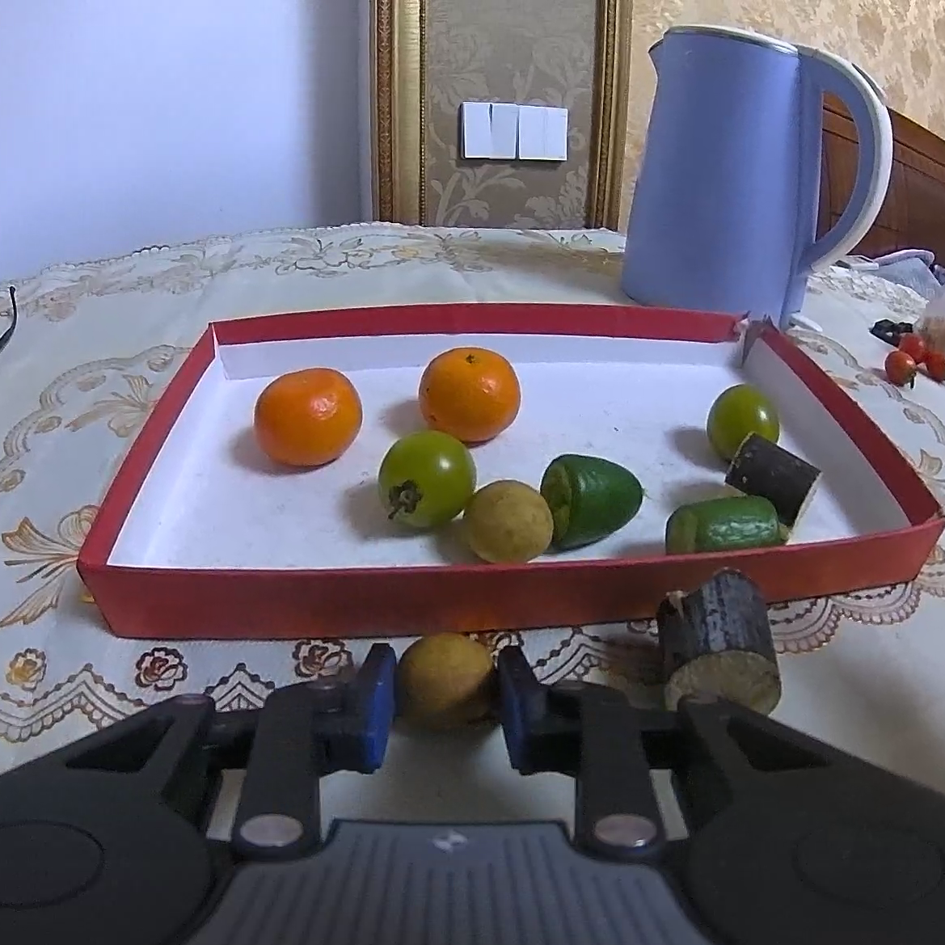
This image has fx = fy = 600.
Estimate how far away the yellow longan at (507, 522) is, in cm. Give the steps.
Physical size: about 3.0 cm
Edge pixels: (461, 522), (553, 522)
Apparent size = 553 - 461 = 92 px
Depth = focal length * physical size / apparent size = 600 * 3.0 / 92 = 19.6 cm
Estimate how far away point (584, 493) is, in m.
0.199
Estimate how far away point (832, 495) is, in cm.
24.0
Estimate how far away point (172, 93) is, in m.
0.651
